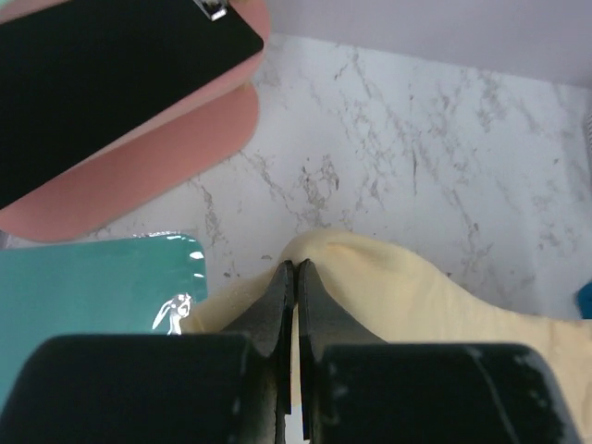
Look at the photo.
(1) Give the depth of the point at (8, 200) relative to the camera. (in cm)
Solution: 30.5
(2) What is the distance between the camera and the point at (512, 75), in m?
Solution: 0.705
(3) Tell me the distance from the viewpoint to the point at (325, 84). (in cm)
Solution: 61.9
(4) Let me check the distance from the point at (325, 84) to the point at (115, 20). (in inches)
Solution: 13.6
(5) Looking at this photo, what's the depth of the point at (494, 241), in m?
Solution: 0.612
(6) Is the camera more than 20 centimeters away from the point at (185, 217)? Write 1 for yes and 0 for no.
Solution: 1
